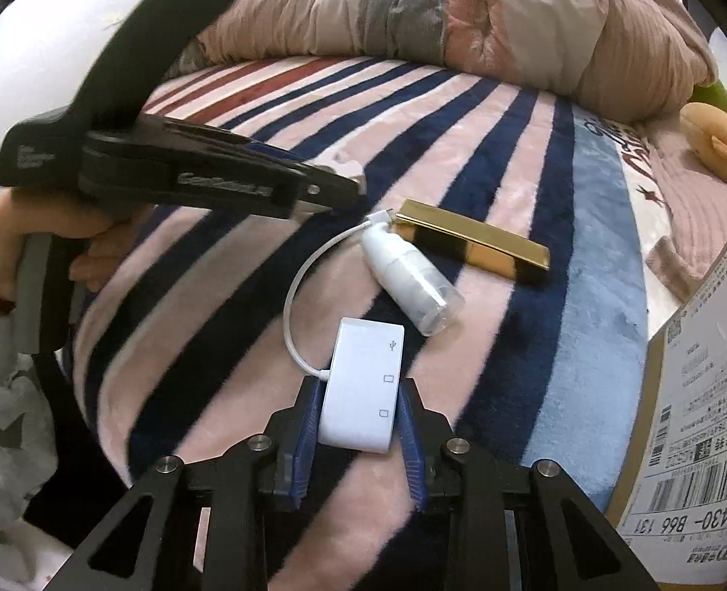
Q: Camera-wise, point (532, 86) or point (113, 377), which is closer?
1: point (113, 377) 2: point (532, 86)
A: 1: point (113, 377)
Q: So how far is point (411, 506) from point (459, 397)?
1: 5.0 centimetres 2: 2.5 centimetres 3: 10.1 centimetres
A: 1: 5.0 centimetres
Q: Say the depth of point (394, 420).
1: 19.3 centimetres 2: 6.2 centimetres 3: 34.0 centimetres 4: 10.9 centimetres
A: 4: 10.9 centimetres
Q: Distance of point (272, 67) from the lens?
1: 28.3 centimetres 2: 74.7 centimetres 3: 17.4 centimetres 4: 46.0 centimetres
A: 4: 46.0 centimetres
